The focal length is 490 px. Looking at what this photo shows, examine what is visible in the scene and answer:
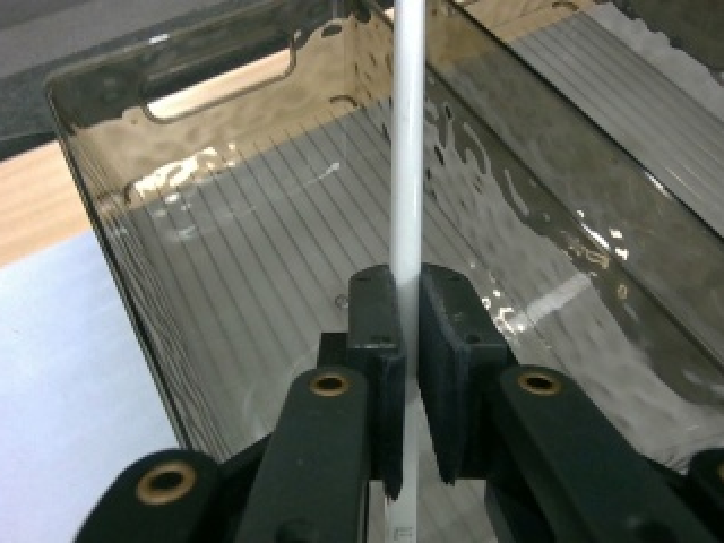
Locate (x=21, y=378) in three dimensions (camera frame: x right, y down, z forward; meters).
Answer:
(-0.159, 0.050, 0.228)

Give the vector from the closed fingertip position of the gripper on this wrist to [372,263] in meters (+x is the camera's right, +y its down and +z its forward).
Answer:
(-0.005, -0.012, 0.140)

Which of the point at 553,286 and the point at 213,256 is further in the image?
the point at 213,256

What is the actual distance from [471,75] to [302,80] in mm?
99

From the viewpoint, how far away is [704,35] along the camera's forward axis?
286 millimetres

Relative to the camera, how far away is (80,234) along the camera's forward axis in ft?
0.888

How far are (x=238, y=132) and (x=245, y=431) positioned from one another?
17.2 centimetres

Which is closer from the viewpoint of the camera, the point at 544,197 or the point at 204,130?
the point at 544,197

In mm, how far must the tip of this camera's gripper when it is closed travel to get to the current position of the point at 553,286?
119

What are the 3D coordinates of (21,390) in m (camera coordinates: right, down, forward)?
(-0.157, 0.055, 0.226)

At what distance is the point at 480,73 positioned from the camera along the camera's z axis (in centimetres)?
24.5

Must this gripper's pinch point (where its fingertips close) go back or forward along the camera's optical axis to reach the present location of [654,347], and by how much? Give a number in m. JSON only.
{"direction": "forward", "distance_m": 0.057}

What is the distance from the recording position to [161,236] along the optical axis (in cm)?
26.1

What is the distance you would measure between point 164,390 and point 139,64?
0.170 meters

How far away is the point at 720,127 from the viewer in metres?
0.298

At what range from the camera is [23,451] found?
8.38 inches

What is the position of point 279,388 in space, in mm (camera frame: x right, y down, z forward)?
(-37, 53, 223)

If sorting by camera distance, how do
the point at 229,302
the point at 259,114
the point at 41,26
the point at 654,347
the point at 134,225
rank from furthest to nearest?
the point at 41,26 > the point at 259,114 > the point at 134,225 > the point at 229,302 > the point at 654,347

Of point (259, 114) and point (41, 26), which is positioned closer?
point (259, 114)

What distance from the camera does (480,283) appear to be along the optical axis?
24.8cm

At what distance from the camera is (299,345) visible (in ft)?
0.763

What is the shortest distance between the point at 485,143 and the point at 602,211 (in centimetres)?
6.2

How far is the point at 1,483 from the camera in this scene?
8.14 inches

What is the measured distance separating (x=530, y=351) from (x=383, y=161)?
133 millimetres

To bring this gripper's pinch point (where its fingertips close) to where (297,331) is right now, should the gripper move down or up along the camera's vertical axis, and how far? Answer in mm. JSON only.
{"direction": "down", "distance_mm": 21}

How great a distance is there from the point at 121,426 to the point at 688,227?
0.247 meters

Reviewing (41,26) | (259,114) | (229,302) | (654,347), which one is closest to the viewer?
(654,347)
